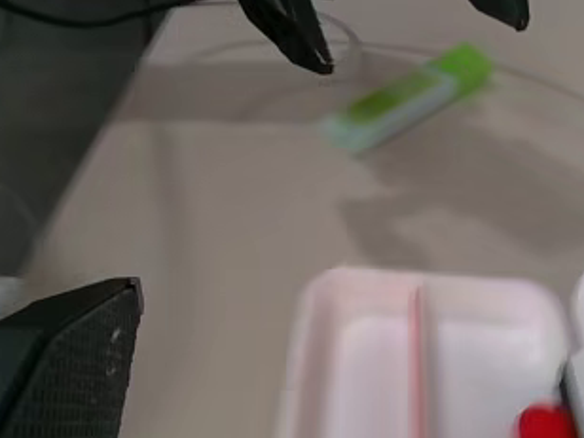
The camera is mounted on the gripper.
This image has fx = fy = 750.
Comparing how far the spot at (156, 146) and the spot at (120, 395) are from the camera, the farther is the spot at (156, 146).
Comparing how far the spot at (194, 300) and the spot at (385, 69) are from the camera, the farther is the spot at (385, 69).
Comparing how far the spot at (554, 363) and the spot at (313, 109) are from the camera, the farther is the spot at (313, 109).
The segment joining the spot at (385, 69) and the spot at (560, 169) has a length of one hundred twenty-four millimetres.
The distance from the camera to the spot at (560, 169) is three hundred fifty millimetres.
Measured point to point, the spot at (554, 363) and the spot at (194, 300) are one hundred thirty-two millimetres apart.
